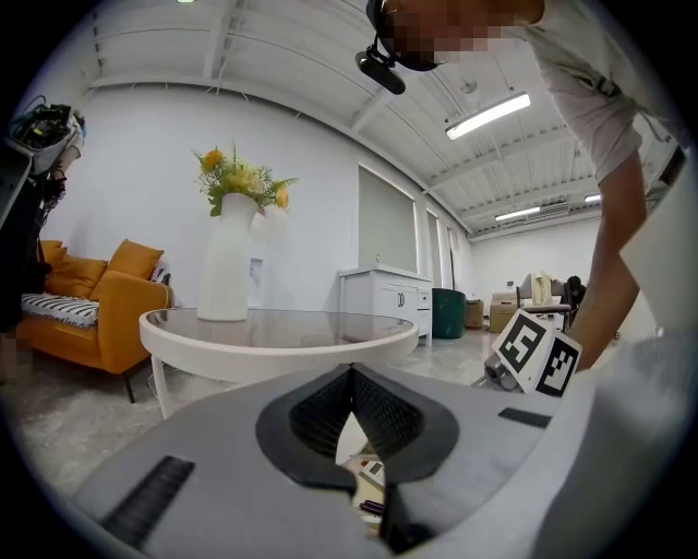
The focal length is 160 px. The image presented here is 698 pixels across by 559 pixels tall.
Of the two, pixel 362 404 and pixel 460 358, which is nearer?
pixel 362 404

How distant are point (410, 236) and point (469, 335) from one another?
190.3cm

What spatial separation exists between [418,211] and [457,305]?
6.502 ft

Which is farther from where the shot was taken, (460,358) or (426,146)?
(426,146)

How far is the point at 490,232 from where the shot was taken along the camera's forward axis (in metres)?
4.00

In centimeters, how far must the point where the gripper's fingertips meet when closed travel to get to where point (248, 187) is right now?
34.6

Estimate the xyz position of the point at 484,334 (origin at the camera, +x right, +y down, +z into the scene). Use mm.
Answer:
(2086, 865, 2052)

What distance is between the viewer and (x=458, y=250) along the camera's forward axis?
156.71 inches

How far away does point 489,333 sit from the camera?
2099 mm

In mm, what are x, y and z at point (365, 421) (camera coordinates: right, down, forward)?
(10, 87, 80)

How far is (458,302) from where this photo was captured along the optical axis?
196.2 centimetres

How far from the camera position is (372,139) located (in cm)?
209.3

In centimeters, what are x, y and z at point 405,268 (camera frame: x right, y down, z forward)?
(88.1, -17.2, 253.8)

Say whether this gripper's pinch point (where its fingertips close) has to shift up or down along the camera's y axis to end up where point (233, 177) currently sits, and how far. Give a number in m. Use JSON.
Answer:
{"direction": "up", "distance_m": 0.253}

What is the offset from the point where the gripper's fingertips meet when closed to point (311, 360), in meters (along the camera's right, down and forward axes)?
(-0.039, 0.013, 0.012)

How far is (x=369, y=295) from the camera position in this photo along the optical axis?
1.34 m

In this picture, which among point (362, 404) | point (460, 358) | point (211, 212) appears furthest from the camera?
point (460, 358)

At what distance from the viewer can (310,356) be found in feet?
0.40

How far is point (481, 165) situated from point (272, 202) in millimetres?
3495

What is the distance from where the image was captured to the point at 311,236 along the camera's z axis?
155.3 centimetres

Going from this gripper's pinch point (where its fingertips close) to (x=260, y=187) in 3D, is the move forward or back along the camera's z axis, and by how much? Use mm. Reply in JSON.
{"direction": "forward", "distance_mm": 173}

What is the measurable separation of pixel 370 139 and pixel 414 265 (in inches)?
86.23

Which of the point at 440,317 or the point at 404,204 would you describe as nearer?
the point at 440,317

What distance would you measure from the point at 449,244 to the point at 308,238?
391.5 centimetres

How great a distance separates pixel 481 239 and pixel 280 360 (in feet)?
19.70

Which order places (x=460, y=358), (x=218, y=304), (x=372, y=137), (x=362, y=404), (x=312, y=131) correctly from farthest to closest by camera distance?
(x=372, y=137)
(x=312, y=131)
(x=460, y=358)
(x=218, y=304)
(x=362, y=404)

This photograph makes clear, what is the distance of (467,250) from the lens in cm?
441.1
